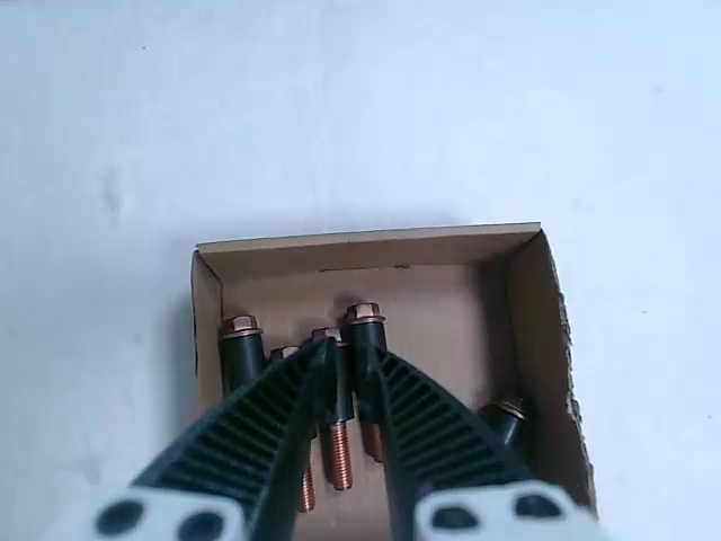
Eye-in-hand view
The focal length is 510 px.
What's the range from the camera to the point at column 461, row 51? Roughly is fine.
29 cm
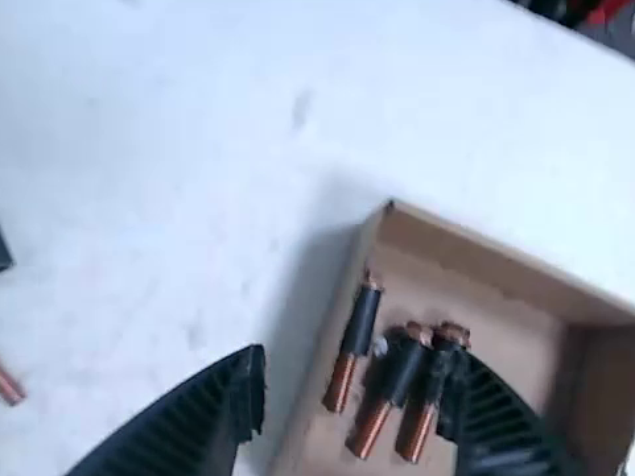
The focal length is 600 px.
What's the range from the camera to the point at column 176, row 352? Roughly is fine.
29 cm
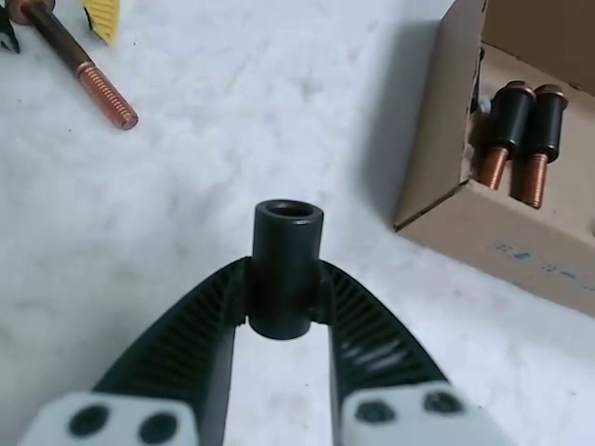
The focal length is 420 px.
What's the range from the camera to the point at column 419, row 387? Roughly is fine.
8 cm
